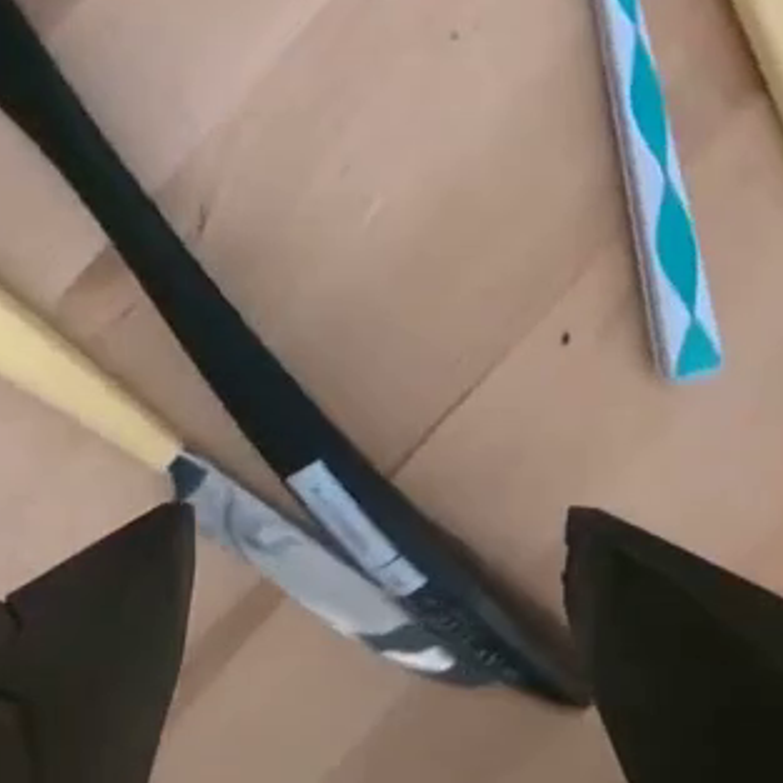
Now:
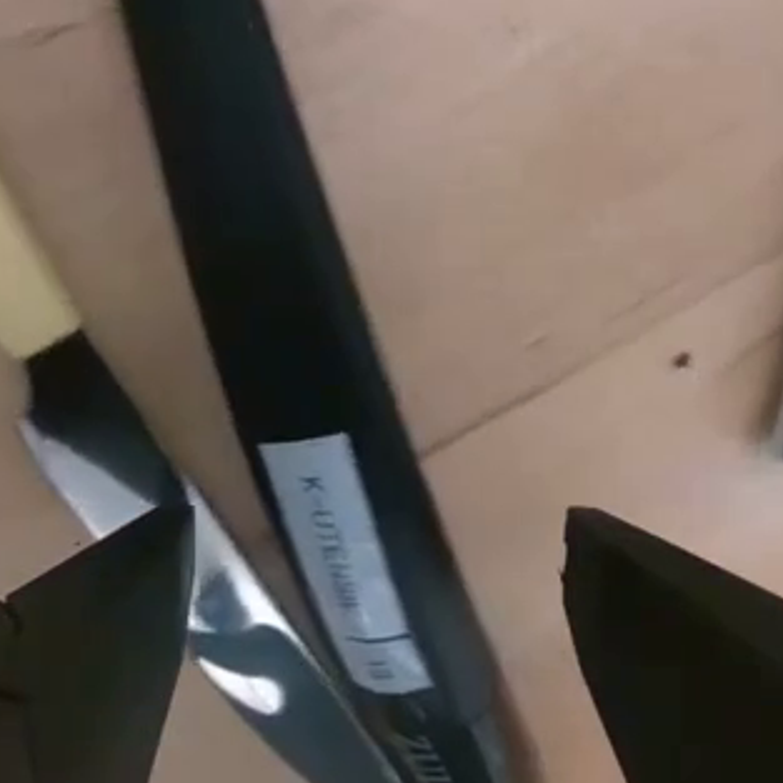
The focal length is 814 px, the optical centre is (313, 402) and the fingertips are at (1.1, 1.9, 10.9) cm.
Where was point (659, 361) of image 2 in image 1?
[551, 343]
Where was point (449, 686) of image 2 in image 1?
[437, 578]
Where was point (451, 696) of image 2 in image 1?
[442, 584]
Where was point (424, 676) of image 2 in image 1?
[420, 577]
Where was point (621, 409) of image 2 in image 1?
[535, 380]
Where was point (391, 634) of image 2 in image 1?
[390, 558]
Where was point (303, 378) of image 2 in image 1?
[293, 437]
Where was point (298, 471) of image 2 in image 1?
[308, 486]
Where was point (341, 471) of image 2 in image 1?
[327, 480]
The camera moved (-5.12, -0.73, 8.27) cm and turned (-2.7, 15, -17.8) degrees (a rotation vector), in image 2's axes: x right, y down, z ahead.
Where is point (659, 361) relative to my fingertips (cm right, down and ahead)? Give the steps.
Match in image 1: (551, 343)
Lens distortion: small
With the camera's turn undone = (551, 343) rotated by (2.7, -15, 17.8) degrees = (347, 349)
Shift in x = 347 - 659 = -312 px
Pixels from centre = 347 - 313 = 34 px
Depth = (focal length * move right - pixels from centre * move ahead) / shift = (814 * (-5.12) - 34 * 8.27) / (-312) = (-4167.68 - 281.18) / (-312) = -4448.86 / (-312) = 14.3 cm
Right of the camera = (x - centre x) * depth / focal length = (659 - 313) * 14.3 / 814 = 6.1 cm
Down from the camera = (y - centre y) * depth / focal length = (361 - 402) * 14.3 / 814 = -0.7 cm
Offset = (right, down, depth) - fingertips = (6.1, -0.7, 14.3) - (1.1, 1.9, 10.9) = (5.0, -2.6, 3.4) cm
Between the fingers? no
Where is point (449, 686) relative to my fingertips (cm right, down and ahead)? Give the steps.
Match in image 1: (437, 578)
Lens distortion: small
With the camera's turn undone = (437, 578) rotated by (2.7, -15, 17.8) degrees = (172, 535)
Shift in x = 172 - 449 = -277 px
Pixels from centre = 172 - 313 = -141 px
Depth = (focal length * move right - pixels from centre * move ahead) / shift = (814 * (-5.12) - (-141) * 8.27) / (-277) = (-4167.68 - (-1166.07)) / (-277) = -3001.61 / (-277) = 10.8 cm
Right of the camera = (x - centre x) * depth / focal length = (449 - 313) * 10.8 / 814 = 1.8 cm
Down from the camera = (y - centre y) * depth / focal length = (686 - 402) * 10.8 / 814 = 3.8 cm
Offset = (right, down, depth) - fingertips = (1.8, 3.8, 10.8) - (1.1, 1.9, 10.9) = (0.7, 1.9, -0.1) cm
Between the fingers? maybe
